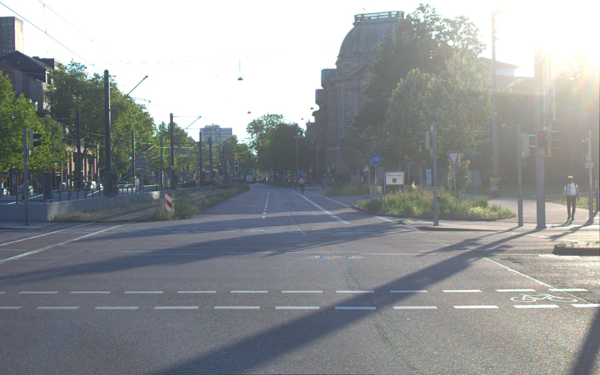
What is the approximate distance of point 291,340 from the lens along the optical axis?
10.1 metres

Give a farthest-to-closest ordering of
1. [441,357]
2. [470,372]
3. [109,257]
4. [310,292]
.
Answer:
[109,257] → [310,292] → [441,357] → [470,372]

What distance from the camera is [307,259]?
2014cm

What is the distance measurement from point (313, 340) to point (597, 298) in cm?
496

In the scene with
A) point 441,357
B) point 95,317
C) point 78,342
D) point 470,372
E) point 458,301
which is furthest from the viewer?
point 458,301

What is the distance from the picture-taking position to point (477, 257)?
2057cm

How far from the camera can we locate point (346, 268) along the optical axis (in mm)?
18278

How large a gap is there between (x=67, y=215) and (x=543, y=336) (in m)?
31.4

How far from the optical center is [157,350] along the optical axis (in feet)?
31.5

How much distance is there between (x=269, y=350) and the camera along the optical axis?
31.7 feet

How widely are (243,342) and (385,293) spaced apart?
4.47 m

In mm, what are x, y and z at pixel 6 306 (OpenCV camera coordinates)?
(-3552, 1484, 13028)

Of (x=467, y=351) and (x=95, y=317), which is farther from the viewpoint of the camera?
(x=95, y=317)

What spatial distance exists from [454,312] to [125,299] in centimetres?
424

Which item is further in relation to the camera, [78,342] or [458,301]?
[458,301]

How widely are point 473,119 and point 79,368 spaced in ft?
139

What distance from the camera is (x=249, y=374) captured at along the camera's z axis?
833cm

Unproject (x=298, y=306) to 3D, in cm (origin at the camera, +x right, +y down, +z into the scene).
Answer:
(1, 147, 1296)

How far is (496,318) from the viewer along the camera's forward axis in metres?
11.9

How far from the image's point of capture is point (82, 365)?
884 centimetres

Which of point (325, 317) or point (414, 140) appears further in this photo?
point (414, 140)

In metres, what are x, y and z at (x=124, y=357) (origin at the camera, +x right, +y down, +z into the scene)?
(-1.49, 1.49, 9.24)

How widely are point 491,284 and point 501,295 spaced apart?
138cm
